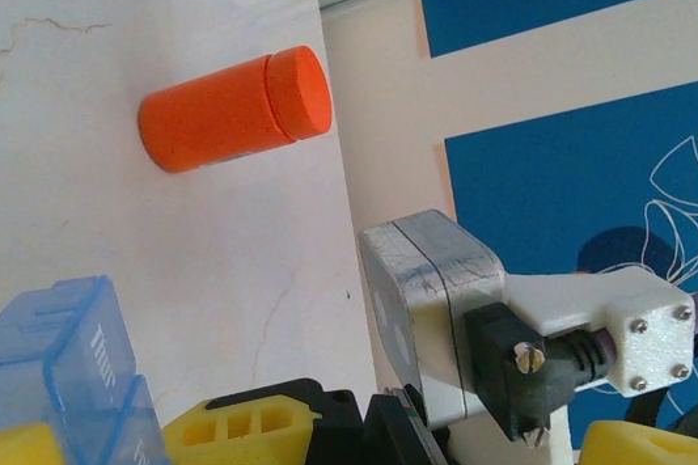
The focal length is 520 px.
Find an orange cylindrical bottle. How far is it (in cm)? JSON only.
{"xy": [269, 101], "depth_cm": 28.0}
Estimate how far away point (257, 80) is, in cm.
28.0
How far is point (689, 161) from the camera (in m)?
0.588
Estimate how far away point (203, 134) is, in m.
0.301
